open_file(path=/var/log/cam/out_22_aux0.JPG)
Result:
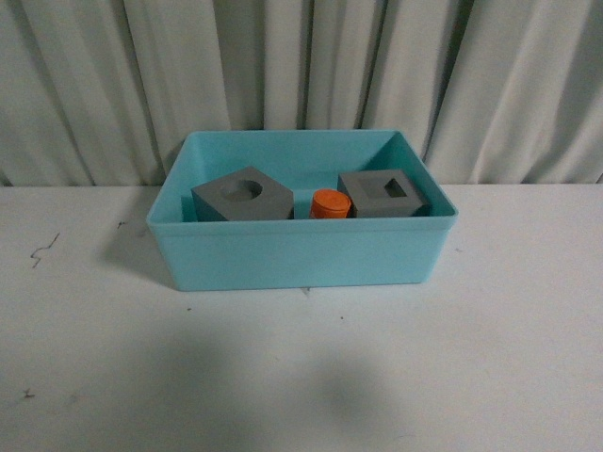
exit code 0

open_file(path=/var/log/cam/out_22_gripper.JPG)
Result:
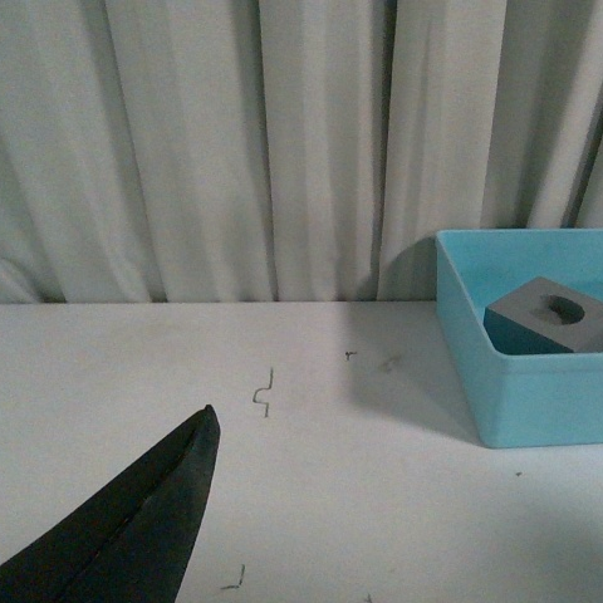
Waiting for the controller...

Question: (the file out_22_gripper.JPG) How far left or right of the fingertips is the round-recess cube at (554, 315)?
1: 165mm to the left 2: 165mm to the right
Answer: 2

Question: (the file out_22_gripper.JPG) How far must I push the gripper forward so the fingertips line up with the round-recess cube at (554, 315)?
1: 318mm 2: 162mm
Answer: 1

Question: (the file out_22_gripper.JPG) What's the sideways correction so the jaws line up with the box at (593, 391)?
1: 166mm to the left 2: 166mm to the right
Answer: 2

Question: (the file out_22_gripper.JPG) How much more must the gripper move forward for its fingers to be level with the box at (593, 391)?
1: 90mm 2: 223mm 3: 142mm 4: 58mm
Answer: 2

